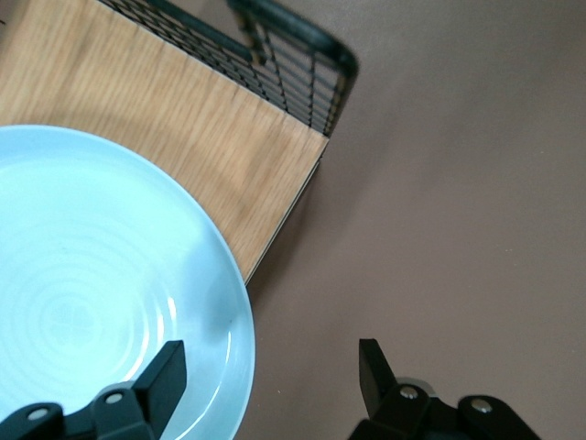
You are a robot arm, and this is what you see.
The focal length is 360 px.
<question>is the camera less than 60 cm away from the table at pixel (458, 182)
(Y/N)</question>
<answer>Y</answer>
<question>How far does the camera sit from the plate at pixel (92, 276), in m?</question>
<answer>approx. 0.164 m</answer>
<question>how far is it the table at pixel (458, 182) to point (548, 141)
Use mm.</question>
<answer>approx. 84 mm</answer>
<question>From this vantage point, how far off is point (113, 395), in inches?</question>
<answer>approx. 4.3 in</answer>
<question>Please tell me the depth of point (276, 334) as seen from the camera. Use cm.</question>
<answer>approx. 33.8 cm</answer>
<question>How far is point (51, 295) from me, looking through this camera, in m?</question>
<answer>approx. 0.166 m</answer>
